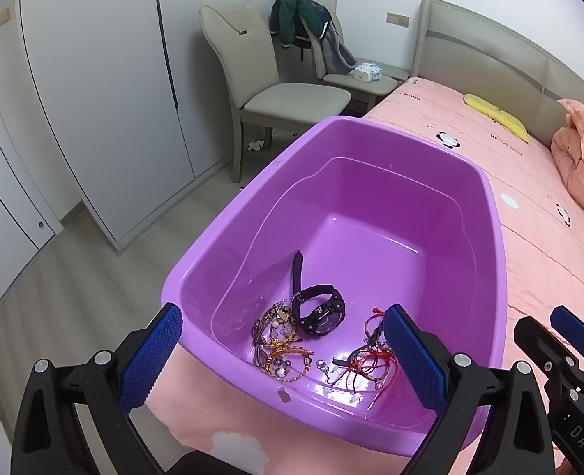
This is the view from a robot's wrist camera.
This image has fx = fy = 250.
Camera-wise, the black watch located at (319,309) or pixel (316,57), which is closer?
The black watch located at (319,309).
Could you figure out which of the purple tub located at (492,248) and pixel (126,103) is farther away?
Pixel (126,103).
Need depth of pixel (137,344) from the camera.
Approx. 70 mm.
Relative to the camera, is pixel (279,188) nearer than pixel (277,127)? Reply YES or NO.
YES.
